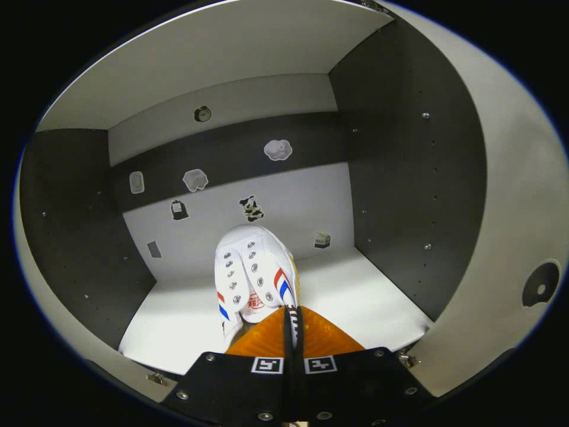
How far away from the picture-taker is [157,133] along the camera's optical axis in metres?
0.390

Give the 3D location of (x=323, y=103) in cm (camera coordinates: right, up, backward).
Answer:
(9.9, 33.0, -41.4)

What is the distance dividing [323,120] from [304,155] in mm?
123

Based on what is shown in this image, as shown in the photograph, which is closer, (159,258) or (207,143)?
(207,143)

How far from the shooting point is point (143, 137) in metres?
0.387

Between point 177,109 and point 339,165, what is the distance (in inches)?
18.85

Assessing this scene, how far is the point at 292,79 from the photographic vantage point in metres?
0.378

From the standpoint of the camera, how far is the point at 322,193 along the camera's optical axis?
50.8cm

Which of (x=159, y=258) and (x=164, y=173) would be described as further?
(x=159, y=258)

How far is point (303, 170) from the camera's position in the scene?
47.8 cm

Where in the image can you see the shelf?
(348, 290)

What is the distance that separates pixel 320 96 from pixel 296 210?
14.47 inches

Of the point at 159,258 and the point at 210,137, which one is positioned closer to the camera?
the point at 210,137

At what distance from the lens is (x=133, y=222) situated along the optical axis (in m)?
0.450

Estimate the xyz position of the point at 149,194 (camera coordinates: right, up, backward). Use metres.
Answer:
(-0.385, 0.063, -0.436)

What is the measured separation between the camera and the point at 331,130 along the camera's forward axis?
443 mm

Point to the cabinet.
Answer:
[408,178]

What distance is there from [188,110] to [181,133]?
7.5 cm

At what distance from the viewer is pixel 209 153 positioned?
431 millimetres
